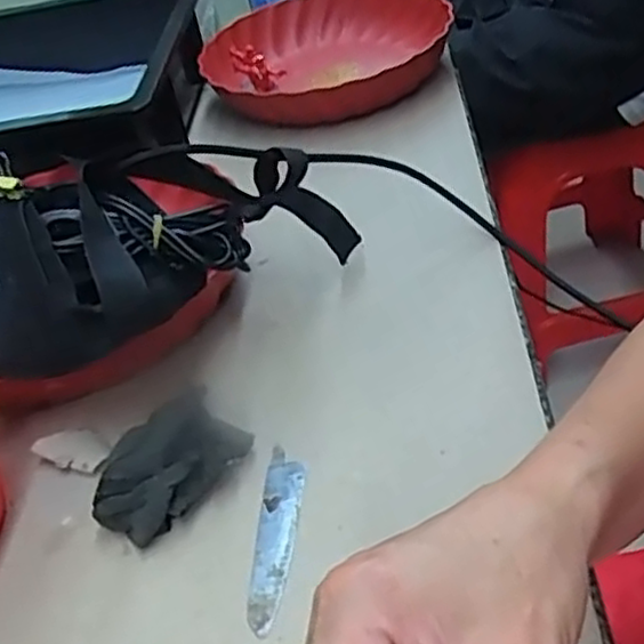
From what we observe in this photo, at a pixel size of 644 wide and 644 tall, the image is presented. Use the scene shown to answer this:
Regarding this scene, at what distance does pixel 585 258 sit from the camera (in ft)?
5.33

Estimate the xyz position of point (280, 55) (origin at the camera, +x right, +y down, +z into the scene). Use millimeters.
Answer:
(-44, -279, 816)

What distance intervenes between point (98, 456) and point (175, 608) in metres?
0.11

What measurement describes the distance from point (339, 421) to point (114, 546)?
0.438 feet

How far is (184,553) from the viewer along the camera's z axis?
1.341 feet

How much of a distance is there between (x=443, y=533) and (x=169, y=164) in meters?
0.30

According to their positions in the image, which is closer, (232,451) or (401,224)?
(232,451)

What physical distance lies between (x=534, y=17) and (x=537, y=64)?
6.8 cm

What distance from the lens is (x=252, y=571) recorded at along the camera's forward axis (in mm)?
390

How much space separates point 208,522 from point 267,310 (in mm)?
158

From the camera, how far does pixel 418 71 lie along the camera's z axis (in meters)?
0.68

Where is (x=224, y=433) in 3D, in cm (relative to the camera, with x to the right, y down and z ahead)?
(-5.2, 5.9, 43.0)

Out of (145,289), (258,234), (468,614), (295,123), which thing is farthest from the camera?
(295,123)

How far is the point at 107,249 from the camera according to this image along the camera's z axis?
415 mm

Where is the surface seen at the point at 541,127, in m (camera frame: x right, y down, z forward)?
(0.279, -0.247, 0.976)

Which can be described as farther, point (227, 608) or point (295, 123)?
point (295, 123)

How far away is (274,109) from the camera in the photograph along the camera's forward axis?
2.154 ft

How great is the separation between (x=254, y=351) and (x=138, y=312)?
101 mm

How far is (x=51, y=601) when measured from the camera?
40.5cm

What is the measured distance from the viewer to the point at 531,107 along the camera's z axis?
0.97 metres

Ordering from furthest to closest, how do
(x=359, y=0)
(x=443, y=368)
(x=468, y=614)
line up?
(x=359, y=0) > (x=443, y=368) > (x=468, y=614)

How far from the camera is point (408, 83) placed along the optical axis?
69.0 cm

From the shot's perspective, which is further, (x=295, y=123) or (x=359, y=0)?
(x=359, y=0)
